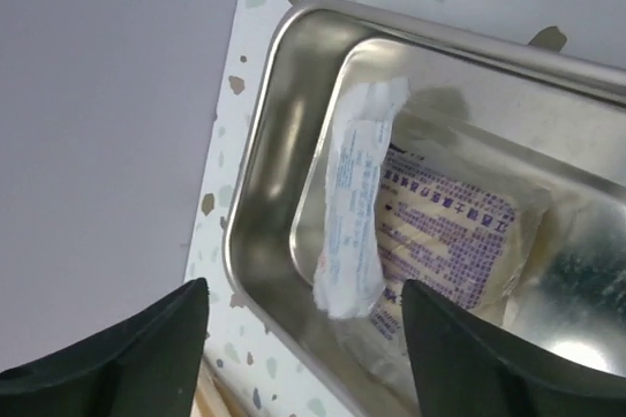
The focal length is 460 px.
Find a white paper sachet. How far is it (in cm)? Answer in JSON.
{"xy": [349, 281], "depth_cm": 20.2}
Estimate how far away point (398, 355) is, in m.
0.20
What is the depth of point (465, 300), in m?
0.17
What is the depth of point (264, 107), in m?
0.23
